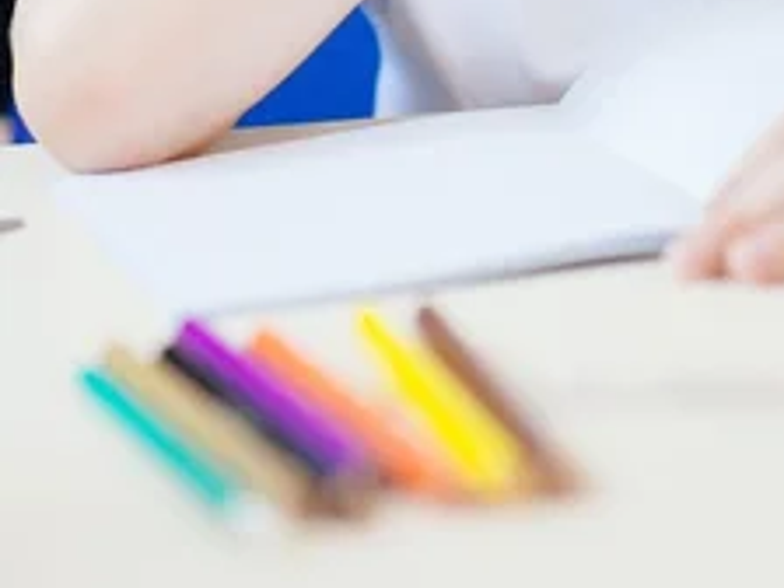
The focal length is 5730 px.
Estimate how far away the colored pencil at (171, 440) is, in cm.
108.1
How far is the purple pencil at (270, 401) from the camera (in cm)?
109.0
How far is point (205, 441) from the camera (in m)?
1.083
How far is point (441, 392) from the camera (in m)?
1.095
